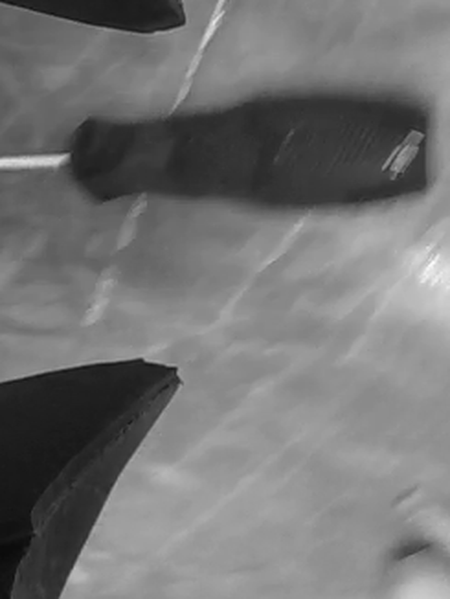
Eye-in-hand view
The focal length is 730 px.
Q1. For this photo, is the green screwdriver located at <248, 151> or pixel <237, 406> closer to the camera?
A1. the green screwdriver located at <248, 151>

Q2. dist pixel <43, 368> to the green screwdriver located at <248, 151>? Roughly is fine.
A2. around 3 inches

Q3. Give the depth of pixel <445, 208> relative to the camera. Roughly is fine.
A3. around 7 inches

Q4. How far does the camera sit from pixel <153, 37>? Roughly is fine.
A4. around 7 inches

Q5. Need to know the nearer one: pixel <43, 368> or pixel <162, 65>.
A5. pixel <162, 65>

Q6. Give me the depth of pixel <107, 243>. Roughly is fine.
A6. around 8 inches

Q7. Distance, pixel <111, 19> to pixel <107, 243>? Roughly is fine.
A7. around 3 inches

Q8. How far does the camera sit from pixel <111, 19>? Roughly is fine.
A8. around 5 inches

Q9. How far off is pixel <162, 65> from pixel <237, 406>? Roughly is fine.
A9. around 4 inches

